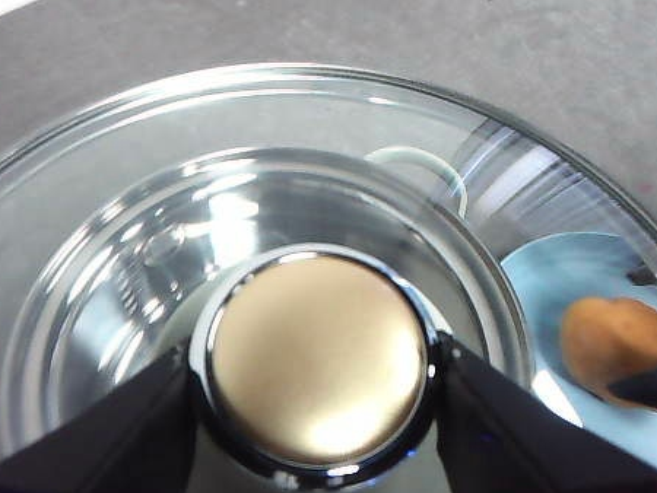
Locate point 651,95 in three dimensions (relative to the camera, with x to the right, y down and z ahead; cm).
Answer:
(29.6, -13.9, 61.1)

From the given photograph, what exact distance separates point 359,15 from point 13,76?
334mm

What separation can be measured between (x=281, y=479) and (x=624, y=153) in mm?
545

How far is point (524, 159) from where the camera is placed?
194 mm

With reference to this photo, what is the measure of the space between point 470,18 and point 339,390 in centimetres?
62.8

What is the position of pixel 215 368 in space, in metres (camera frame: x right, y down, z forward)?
(-0.019, 0.020, 0.110)

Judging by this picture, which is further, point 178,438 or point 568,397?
point 568,397

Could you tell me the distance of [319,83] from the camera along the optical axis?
198mm

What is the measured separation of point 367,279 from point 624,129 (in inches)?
21.45

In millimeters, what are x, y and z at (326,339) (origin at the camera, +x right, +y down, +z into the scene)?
(0, 16, 112)

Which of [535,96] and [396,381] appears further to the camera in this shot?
[535,96]

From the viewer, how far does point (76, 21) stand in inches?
25.25

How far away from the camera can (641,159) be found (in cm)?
56.8

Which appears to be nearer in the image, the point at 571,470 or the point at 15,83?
the point at 571,470

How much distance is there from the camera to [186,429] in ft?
0.372

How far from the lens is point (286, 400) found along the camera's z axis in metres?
0.108

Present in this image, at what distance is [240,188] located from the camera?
19.5 centimetres

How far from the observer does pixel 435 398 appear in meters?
0.118

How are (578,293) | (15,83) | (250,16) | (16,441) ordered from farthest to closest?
(250,16) > (15,83) > (578,293) > (16,441)

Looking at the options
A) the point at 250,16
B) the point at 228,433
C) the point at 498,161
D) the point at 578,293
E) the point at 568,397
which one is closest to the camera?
the point at 228,433

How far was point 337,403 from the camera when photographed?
0.108 m

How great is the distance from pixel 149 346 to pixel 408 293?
98 mm

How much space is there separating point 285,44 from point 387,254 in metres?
0.482
